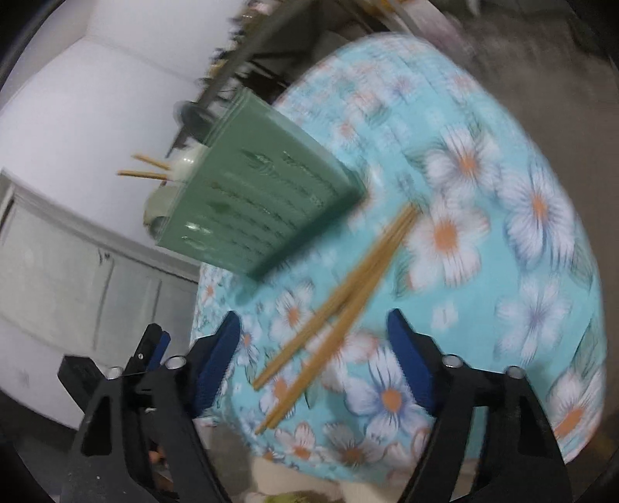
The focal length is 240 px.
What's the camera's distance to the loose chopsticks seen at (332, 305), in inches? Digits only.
7.6
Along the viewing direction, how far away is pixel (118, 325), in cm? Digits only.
112.0
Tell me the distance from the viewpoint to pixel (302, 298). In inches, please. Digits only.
8.8
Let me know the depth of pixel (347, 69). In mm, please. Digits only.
325
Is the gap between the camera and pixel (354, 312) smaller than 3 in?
no
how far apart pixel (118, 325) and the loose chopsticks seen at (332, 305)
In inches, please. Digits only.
65.9
